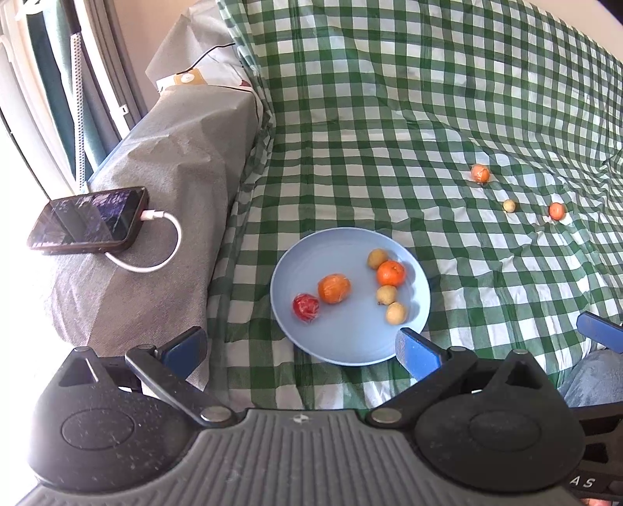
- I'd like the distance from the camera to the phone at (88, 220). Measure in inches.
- 9 inches
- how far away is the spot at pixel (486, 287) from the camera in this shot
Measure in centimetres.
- 36 centimetres
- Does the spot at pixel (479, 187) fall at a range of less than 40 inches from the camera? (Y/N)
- Y
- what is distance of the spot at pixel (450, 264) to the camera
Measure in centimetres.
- 39 centimetres
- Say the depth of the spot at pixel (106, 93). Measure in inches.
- 21 inches
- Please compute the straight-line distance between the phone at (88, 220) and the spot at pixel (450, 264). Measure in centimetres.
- 46 centimetres
